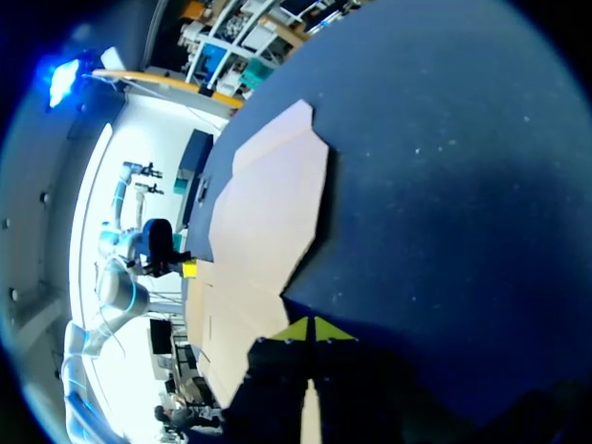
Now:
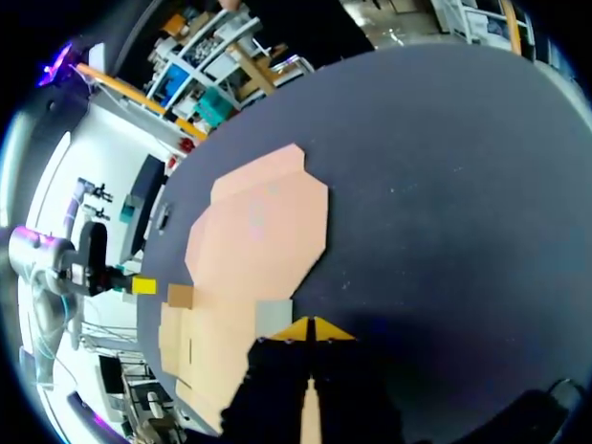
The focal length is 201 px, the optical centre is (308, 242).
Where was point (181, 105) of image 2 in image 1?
[225, 79]
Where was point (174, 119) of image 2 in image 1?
[210, 94]
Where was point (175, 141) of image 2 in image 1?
[225, 112]
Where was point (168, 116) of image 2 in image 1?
[204, 93]
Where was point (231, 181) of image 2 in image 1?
[248, 150]
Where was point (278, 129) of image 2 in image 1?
[293, 87]
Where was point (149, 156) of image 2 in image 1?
[195, 131]
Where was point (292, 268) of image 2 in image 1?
[283, 258]
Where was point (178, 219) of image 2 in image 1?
[211, 192]
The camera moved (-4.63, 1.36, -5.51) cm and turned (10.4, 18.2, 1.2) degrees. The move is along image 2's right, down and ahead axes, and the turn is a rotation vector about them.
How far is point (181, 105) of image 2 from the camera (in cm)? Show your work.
Same point in image 1: (225, 79)
Lens distortion: too large to triangulate
Depth by eye ≈ 194.0 cm
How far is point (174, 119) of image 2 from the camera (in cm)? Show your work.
Same point in image 1: (210, 94)
Lens distortion: too large to triangulate
Depth by eye ≈ 64.3 cm
